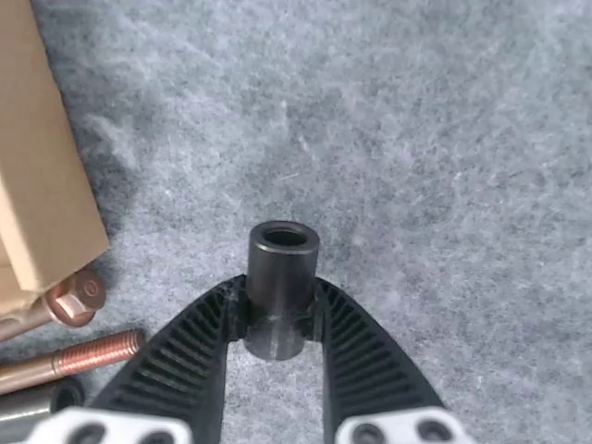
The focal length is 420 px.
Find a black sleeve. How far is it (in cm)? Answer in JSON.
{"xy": [282, 278], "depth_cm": 10.6}
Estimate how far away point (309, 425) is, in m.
0.154
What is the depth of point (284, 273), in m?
0.106
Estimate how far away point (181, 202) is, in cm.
14.0
